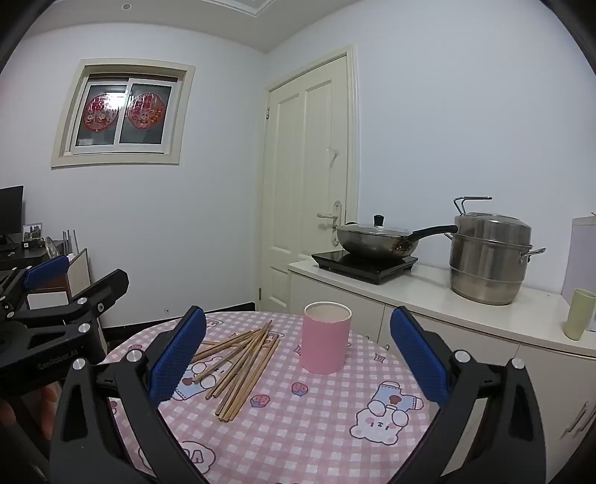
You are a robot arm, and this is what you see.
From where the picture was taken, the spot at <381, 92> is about 97 centimetres away.
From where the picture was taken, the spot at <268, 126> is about 172 centimetres away.
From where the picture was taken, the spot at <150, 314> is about 143 centimetres away.
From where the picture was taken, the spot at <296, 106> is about 147 centimetres away.
